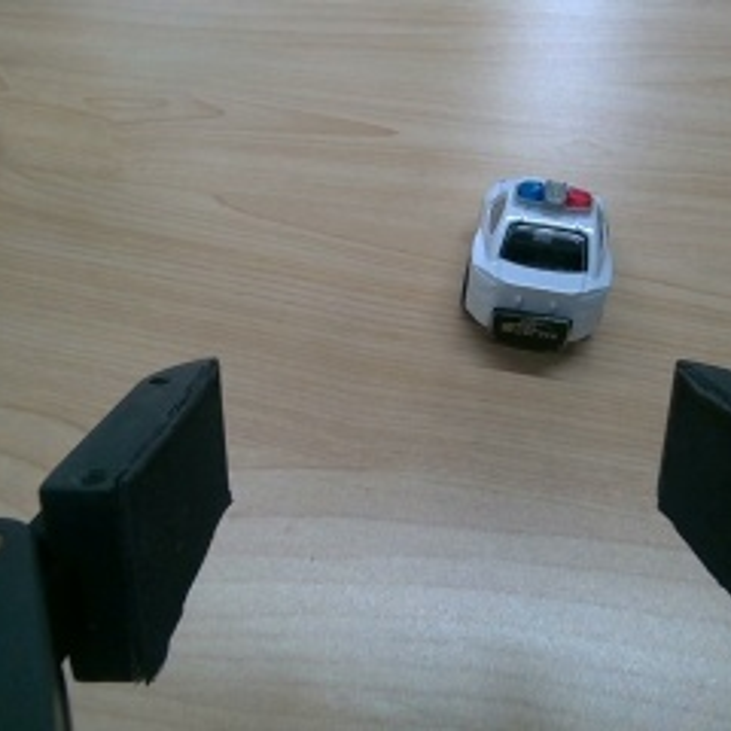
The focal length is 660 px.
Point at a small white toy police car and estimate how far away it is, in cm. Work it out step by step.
Location: (537, 281)
Opposite edges: (521, 346), (562, 183)
Span in pixels = sqrt((562 - 521)^2 + (346 - 183)^2) = 168 px
True span: about 4.6 cm
Distance from the camera = focal length * true span / span in pixels = 660 * 4.6 / 168 = 18.1 cm
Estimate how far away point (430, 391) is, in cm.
19.2
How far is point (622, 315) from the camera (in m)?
0.208
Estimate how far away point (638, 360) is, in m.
0.197
